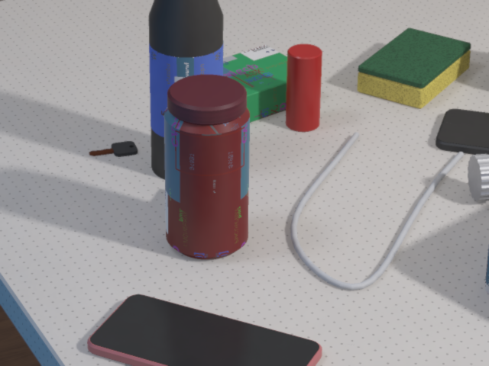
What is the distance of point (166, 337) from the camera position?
118.8cm

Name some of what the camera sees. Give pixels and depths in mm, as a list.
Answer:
- jar (206, 166): 1246 mm
- sponge (413, 68): 1531 mm

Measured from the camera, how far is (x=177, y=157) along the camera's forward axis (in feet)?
4.107

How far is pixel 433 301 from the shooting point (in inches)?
49.07

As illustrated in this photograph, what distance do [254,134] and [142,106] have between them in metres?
0.113

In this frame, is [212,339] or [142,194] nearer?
[212,339]

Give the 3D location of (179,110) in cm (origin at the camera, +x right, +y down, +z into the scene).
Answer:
(-4.7, -5.3, 123.4)

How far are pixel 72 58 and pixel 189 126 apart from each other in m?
0.395

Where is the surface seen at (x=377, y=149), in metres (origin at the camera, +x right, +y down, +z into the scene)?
(0.114, -0.029, 1.452)

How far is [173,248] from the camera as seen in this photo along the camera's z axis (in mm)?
1296

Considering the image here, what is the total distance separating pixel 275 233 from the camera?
132.8 centimetres

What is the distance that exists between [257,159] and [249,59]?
14.2 centimetres

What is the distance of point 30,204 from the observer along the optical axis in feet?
4.473

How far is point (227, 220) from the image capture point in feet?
4.180

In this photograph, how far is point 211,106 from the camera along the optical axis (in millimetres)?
1228

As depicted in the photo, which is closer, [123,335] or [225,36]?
[123,335]

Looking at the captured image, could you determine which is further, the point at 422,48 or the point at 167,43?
the point at 422,48

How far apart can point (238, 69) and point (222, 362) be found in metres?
0.424
